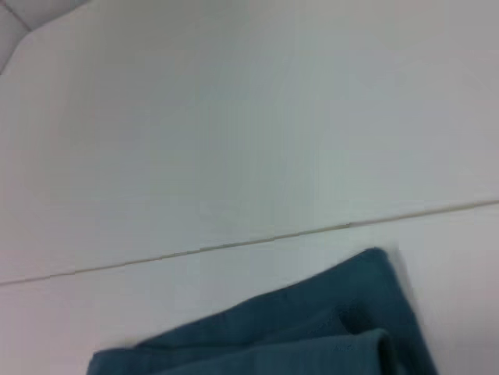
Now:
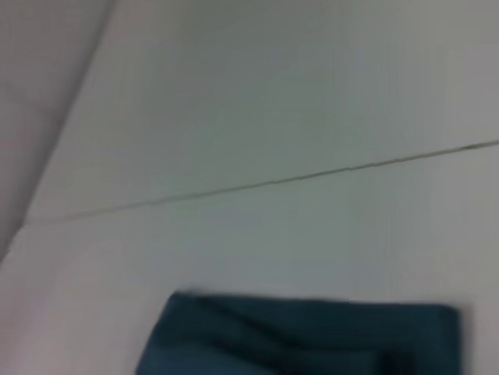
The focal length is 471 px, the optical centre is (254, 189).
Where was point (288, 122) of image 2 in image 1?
[185, 194]
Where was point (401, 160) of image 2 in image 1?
[289, 238]
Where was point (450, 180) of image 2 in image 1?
[332, 259]
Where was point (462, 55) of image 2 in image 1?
[341, 140]
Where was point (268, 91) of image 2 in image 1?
[166, 162]
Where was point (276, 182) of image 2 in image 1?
[172, 257]
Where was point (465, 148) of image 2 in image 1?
[345, 228]
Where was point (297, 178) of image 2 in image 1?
[193, 253]
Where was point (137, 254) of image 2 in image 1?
[19, 335]
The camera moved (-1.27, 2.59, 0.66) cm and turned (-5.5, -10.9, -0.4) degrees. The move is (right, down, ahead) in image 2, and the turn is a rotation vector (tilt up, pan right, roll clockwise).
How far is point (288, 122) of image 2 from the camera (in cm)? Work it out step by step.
Same point in image 1: (185, 194)
Lens distortion: small
Corrected for the turn = (185, 194) rotated by (5.5, 10.9, 0.4) degrees = (275, 149)
Shift in y = 149 - 122 = 27 px
Pixels from centre = 149 - 189 = -40 px
Depth = (focal length * move down - pixels from centre * move ahead) / shift = (471 * 2.59 - (-40) * 0.66) / 27 = (1219.89 - (-26.4)) / 27 = 1246.29 / 27 = 46.2 cm
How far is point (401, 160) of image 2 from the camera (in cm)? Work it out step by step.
Same point in image 1: (289, 238)
Lens distortion: small
Corrected for the turn = (289, 238) rotated by (5.5, 10.9, 0.4) degrees = (381, 194)
Shift in y = 194 - 160 = 34 px
Pixels from centre = 194 - 189 = 5 px
Depth = (focal length * move down - pixels from centre * move ahead) / shift = (471 * 2.59 - 5 * 0.66) / 34 = (1219.89 - 3.3) / 34 = 1216.59 / 34 = 35.8 cm
